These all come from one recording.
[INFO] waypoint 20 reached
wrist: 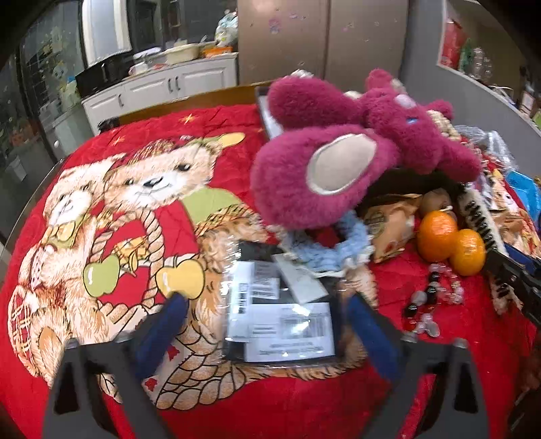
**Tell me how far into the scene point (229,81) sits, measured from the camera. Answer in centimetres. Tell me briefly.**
Looks like 114.2 centimeters.

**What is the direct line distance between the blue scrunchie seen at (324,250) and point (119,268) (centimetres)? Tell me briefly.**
roughly 13.8 centimeters

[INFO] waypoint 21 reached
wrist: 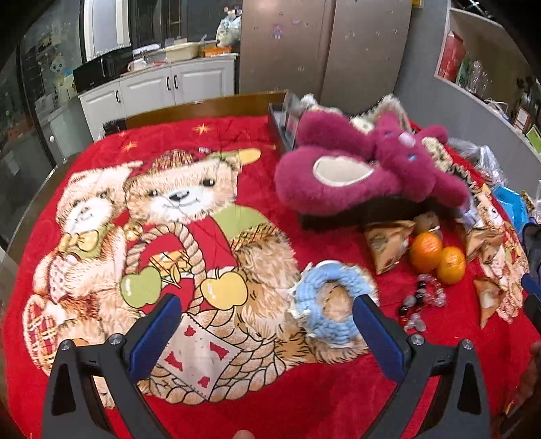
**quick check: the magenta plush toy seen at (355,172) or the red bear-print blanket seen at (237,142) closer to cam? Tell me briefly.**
The magenta plush toy.

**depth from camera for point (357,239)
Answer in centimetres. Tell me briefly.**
Roughly 17.9 centimeters.

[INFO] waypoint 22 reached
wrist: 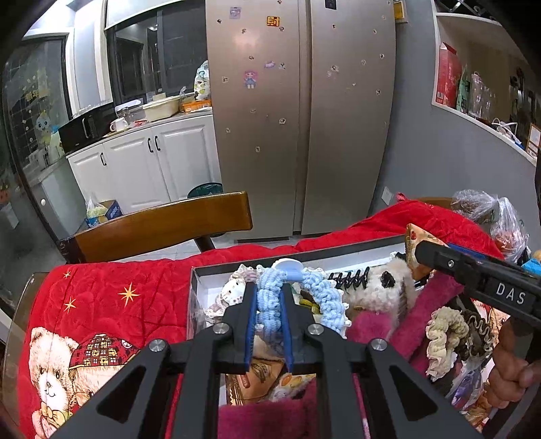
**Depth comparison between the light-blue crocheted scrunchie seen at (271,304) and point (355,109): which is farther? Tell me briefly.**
I think point (355,109).

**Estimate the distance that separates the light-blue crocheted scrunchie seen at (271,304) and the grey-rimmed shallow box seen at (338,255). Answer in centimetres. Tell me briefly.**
Roughly 15.1 centimeters in a straight line.

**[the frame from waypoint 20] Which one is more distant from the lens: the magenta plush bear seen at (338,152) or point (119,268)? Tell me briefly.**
Probably point (119,268).

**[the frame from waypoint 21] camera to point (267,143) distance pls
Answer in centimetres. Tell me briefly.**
I'd estimate 27.0 centimeters.

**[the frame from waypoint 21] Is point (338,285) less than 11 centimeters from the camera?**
No

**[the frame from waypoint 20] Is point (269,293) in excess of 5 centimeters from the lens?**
Yes

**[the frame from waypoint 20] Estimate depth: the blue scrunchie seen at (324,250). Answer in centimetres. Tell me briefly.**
The camera is 11.4 centimeters from the blue scrunchie seen at (324,250).

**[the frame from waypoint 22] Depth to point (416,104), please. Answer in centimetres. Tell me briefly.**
About 66.5 centimeters from the camera.

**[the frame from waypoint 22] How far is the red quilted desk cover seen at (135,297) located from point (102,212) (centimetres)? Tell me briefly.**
157.9 centimeters or so.

